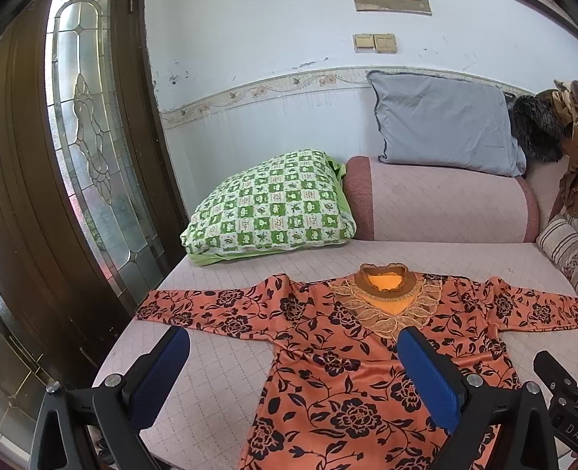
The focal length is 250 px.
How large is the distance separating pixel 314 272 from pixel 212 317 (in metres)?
0.291

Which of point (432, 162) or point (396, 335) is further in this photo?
point (432, 162)

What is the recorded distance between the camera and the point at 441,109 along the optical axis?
0.704 meters

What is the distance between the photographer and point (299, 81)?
91.3 cm

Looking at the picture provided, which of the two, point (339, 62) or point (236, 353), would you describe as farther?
point (339, 62)

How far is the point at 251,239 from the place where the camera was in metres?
0.691

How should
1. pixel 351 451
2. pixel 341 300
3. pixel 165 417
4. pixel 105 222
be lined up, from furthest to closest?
1. pixel 105 222
2. pixel 341 300
3. pixel 165 417
4. pixel 351 451

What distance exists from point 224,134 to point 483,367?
1280 mm

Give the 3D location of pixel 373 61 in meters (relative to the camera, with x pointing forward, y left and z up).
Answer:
(0.796, -0.344, 0.737)

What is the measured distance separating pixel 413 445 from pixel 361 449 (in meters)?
0.077

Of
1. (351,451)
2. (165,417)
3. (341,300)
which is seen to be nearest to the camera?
(351,451)

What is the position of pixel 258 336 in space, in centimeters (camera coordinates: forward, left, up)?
(45.8, 6.1, -20.2)

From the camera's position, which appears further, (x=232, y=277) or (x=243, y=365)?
(x=232, y=277)

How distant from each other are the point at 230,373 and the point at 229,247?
0.377 metres

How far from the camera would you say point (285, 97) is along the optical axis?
0.958 metres

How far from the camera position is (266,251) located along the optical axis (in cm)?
72.9

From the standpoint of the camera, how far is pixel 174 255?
3.902ft

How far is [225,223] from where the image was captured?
2.294 feet

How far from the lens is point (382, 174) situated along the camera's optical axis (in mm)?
800

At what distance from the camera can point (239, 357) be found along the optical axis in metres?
0.434

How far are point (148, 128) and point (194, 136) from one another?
0.250 metres

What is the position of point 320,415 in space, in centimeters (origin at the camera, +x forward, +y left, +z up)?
(30.0, -4.8, -27.6)

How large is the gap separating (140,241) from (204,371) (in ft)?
2.673
